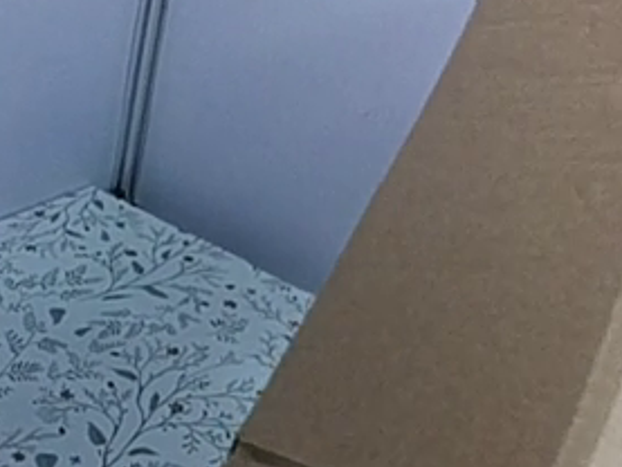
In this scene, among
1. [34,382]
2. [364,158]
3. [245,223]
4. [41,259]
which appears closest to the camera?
[34,382]

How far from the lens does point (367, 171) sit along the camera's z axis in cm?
96.3

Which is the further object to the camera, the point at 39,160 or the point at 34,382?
the point at 39,160

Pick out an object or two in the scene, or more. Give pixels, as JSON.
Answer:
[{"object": "paper box", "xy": [609, 268]}]

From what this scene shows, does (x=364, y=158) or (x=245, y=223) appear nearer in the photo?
(x=364, y=158)

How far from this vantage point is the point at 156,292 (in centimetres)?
88.3

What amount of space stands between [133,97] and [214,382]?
1.630 feet

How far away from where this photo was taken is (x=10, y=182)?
926 millimetres

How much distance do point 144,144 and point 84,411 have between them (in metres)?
0.54

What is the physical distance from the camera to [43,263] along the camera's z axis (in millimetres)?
873

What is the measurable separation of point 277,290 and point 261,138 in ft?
0.69

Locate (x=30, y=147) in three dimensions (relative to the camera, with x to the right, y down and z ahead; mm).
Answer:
(-360, -115, 937)

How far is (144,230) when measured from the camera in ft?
3.30

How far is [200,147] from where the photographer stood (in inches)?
42.17

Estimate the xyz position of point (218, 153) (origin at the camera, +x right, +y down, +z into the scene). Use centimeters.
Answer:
(-12.8, -11.2, 106.1)

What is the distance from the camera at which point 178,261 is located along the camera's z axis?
96.2 centimetres

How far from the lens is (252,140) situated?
1.03 meters

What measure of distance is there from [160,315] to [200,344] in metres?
0.06
